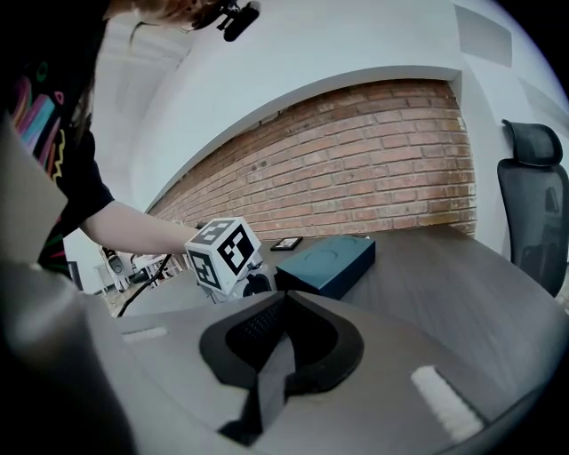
the point at (176, 182) distance from lens - 1.163 m
pixel of the box - (329, 264)
lens-to-brick wall at (356, 179) distance - 0.524 m
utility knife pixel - Not visible
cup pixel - Not found
